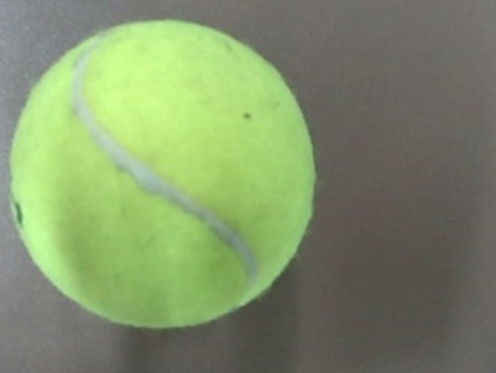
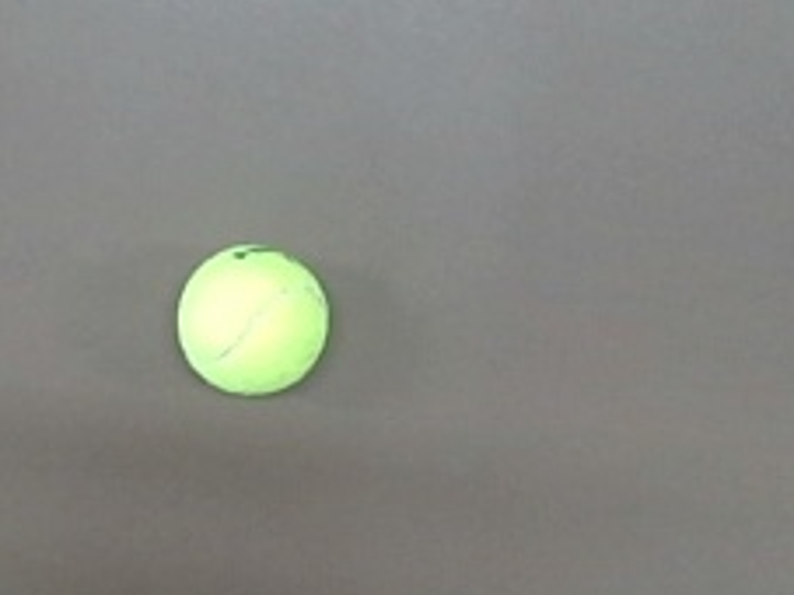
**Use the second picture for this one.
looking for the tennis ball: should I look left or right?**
left

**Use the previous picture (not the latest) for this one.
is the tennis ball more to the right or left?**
left

